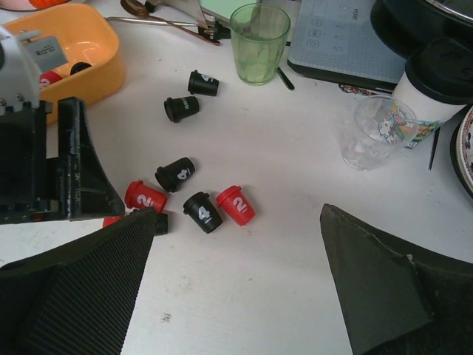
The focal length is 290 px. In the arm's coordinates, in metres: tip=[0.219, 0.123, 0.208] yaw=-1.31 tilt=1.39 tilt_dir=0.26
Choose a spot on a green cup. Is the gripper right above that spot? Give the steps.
Green cup: pixel (260, 26)
Spot straight below the gripper: (236, 283)
Error right in the picture ≈ 0.036 m
Error up in the picture ≈ 0.354 m
Picture right, in the arm's axes = (cos(yaw), sin(yaw)) = (cos(-1.31), sin(-1.31)) = (0.258, -0.966)
Picture up, in the arm's axes = (-sin(yaw), cos(yaw)) = (0.966, 0.258)
Move = error right * picture right + error up * picture up = 0.036 * (0.258, -0.966) + 0.354 * (0.966, 0.258) = (0.351, 0.057) m
Target = tip + move = (0.219, 0.123) + (0.351, 0.057) = (0.570, 0.180) m
Length of the move = sqrt(0.351^2 + 0.057^2) = 0.356 m
Lined up (within 0.02 m)? 0.356 >= 0.02, so no
